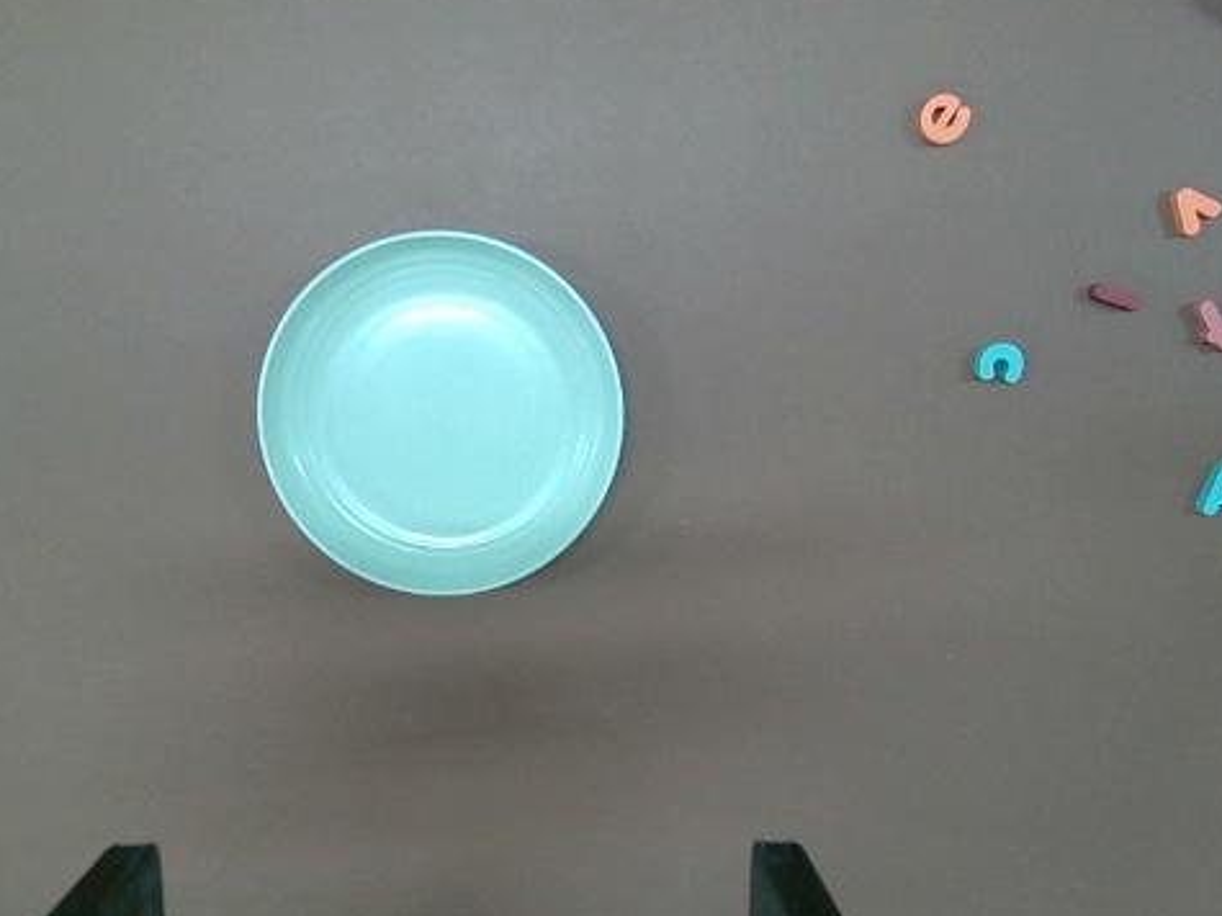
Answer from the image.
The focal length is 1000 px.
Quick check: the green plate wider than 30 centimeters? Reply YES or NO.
NO
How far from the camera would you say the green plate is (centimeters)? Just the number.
55.3
